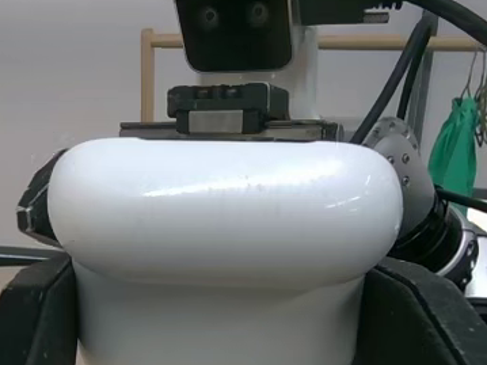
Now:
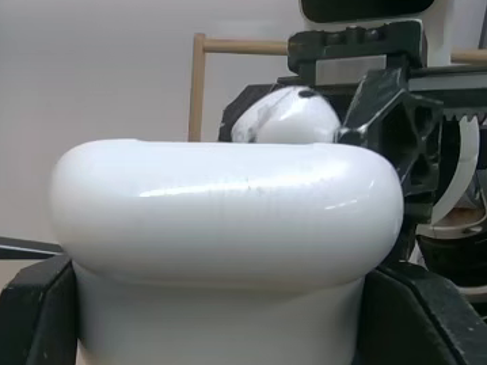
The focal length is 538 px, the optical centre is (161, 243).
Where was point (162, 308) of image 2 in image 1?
moved
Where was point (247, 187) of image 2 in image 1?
moved
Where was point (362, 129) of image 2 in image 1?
moved
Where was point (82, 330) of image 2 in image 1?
on the gripper
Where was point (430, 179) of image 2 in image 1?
hidden
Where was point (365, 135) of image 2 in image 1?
moved
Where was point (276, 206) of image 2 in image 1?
moved
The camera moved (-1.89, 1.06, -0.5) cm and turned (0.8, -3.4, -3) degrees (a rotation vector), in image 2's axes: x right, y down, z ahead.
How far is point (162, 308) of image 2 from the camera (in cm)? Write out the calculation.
Match in image 1: it moved, so can't triangulate
Depth by eye ~ 9.1 cm
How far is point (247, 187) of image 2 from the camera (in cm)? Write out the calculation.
Match in image 1: it moved, so can't triangulate
Depth by eye ~ 7.8 cm
